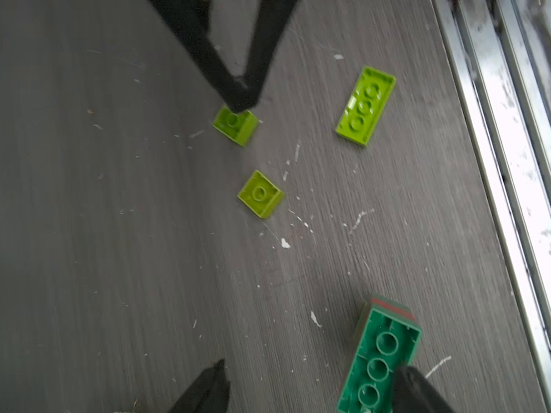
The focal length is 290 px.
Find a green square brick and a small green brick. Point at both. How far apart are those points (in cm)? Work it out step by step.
Green square brick: at (236, 125), depth ≈ 29.2 cm
Small green brick: at (376, 83), depth ≈ 27.3 cm
Gap across the image ≈ 13.8 cm
Depth gap = 29.2 − 27.3 = 1.9 cm
Total distance = √(gap across the image² + depth gap²) = √(13.8² + 1.9²) = 13.9 cm
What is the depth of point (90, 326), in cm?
34.3
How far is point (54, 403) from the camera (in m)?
0.35
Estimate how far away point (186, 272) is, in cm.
31.8
